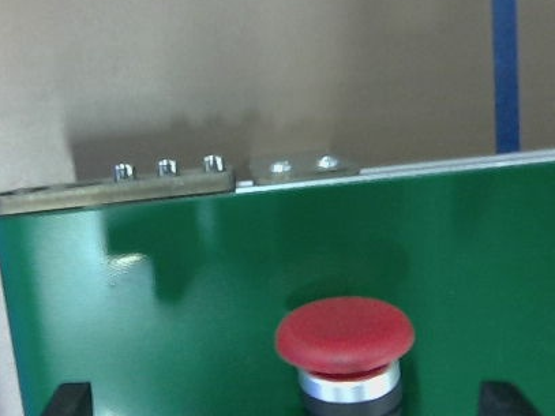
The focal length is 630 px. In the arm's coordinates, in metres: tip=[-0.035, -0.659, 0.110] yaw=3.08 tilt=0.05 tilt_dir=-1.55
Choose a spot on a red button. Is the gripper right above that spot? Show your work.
Red button: at (337, 336)
Where the gripper would land: (283, 342)
Gap right in the image ≈ 0.016 m
Gap up in the image ≈ 0.003 m
Image right, in the arm's axes = (cos(yaw), sin(yaw)) = (cos(3.08), sin(3.08)) = (-0.998, 0.062)
Image up, in the arm's axes = (-sin(yaw), cos(yaw)) = (-0.062, -0.998)
Move = gap right × image right + gap up × image up = 0.016 × (-0.998, 0.062) + 0.003 × (-0.062, -0.998) = (-0.016, -0.002) m
Target = tip + move = (-0.035, -0.659) + (-0.016, -0.002) = (-0.051, -0.661) m
Distance to move = √((-0.016)² + (-0.002)²) = 0.016 m
Lined up (within 0.02 m)? 0.016 < 0.02, so yes
